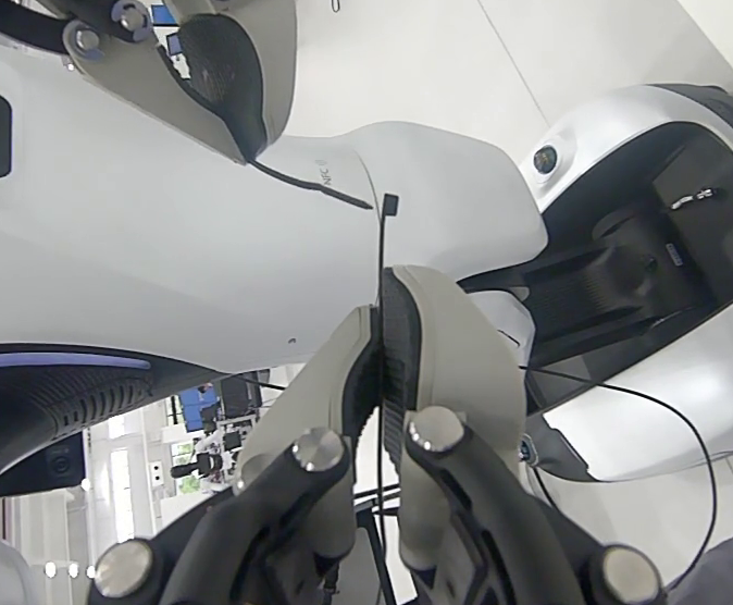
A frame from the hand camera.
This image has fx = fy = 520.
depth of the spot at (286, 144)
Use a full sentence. The camera sees the spot at (286, 144) at a depth of 43.7 centimetres.
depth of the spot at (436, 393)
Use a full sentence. The camera sees the spot at (436, 393) at a depth of 9.7 centimetres.
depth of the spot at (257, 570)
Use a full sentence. The camera sees the spot at (257, 570) at a depth of 7.2 centimetres.
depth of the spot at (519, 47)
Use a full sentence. The camera sees the spot at (519, 47) at a depth of 144.2 centimetres.
